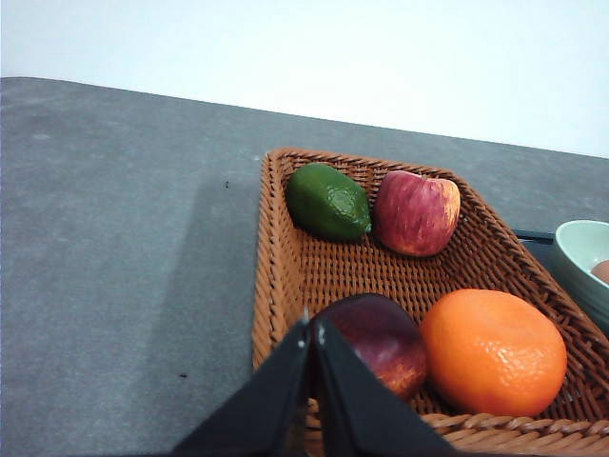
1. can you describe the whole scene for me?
a brown woven basket sits on a dark grey surface, with a green avocado-like fruit, a red apple-like fruit, a dark purple round fruit and an orange fruit inside. the dark tips of a gripper poke in from the bottom edge, and part of a pale green bowl with something in it shows at the right. the background is plain and white.
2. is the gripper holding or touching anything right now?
doesn't look like it's holding anything
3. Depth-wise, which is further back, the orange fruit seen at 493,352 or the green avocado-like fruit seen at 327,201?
the green avocado-like fruit
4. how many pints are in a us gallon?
8 pints
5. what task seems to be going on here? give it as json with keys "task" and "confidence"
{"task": "picking fruit from or placing fruit into a woven basket", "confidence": "medium"}
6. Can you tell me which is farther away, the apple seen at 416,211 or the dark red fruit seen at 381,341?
the apple
